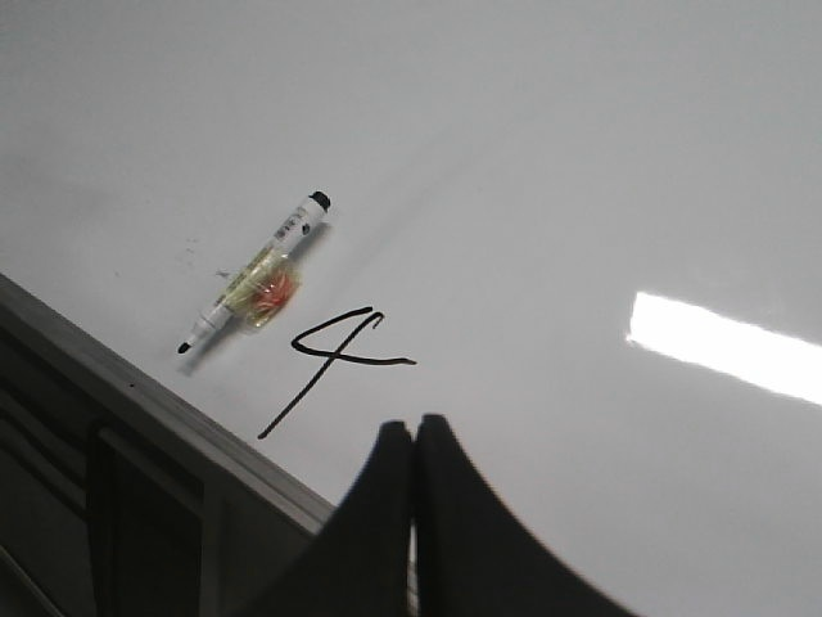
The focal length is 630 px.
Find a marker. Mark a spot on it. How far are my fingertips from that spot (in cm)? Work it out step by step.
Where the fingertips would meet: at (420, 466), depth ≈ 11.7 cm
Marker: at (258, 292), depth ≈ 39.4 cm
Ahead = object depth - fingertip depth = 39.4 - 11.7 = 27.7 cm
Right of the fingertips ≈ -10.0 cm
Down from the fingertips ≈ -3.4 cm
Straight-line distance = √(ahead² + right² + down²) = √(27.7² + (-10.0)² + (-3.4)²) = 29.6 cm
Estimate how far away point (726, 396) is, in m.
0.308
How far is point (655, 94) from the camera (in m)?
0.397
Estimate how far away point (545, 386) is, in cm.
33.3
